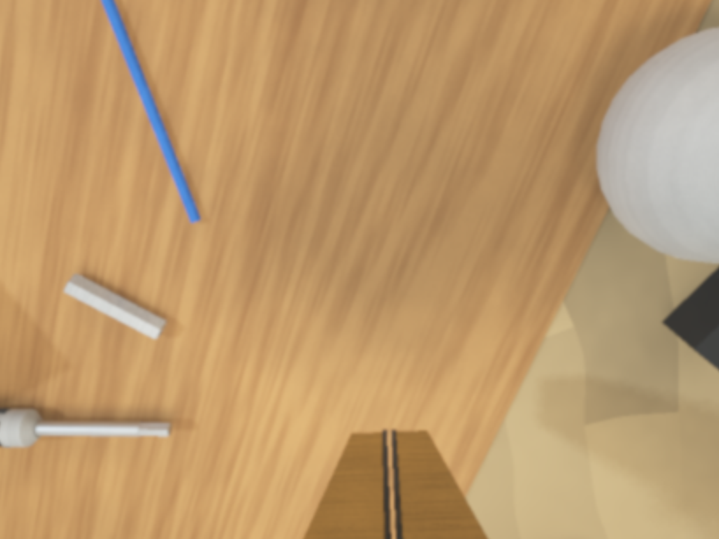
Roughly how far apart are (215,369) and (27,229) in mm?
73

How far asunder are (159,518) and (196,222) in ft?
0.393

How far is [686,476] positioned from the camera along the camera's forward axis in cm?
21.0

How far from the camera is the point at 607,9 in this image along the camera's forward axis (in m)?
0.159

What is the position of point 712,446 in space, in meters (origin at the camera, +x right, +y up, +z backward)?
(0.131, -0.066, -0.205)

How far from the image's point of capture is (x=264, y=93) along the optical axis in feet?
0.552

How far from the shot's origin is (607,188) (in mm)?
146

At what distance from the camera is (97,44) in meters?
0.165

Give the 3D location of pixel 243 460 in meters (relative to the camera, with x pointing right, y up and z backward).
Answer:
(-0.043, -0.071, -0.210)

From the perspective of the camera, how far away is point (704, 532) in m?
0.218

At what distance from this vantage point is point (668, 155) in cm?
12.5

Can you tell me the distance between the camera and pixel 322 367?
0.645ft

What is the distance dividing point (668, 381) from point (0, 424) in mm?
229

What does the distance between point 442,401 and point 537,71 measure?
0.366ft

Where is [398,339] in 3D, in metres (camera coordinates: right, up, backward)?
(0.013, -0.024, -0.193)

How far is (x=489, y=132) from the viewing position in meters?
0.170
